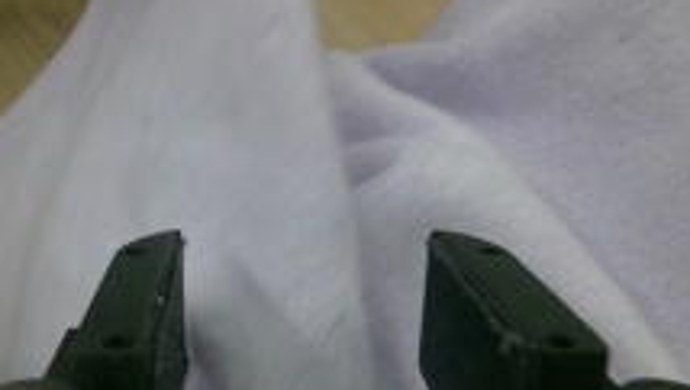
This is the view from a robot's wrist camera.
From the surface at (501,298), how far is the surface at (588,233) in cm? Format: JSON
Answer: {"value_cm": 6.8}
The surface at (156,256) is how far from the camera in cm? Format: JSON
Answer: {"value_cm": 8.8}
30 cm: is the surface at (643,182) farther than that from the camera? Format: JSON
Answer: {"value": false}
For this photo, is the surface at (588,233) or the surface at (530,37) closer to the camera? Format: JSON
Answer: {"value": "surface at (588,233)"}
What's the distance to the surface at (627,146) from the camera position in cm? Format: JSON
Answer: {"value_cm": 15.1}
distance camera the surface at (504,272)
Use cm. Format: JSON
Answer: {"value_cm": 8.7}
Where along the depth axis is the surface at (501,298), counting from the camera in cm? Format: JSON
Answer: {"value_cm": 8.0}
